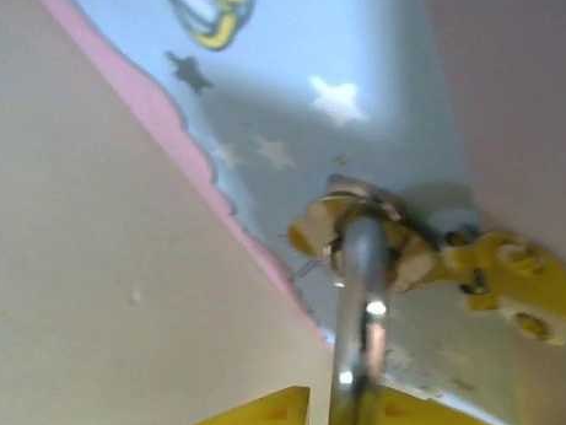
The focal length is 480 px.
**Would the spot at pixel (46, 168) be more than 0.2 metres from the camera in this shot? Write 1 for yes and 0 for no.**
0

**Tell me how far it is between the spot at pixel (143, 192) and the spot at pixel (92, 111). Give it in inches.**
Estimated: 0.6 inches.

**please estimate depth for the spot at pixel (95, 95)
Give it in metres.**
Roughly 0.079 metres.

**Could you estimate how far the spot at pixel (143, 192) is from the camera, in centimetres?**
The depth is 8.8 centimetres.

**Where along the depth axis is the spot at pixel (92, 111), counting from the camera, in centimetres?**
7.9 centimetres.

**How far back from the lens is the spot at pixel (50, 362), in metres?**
Roughly 0.083 metres from the viewpoint.

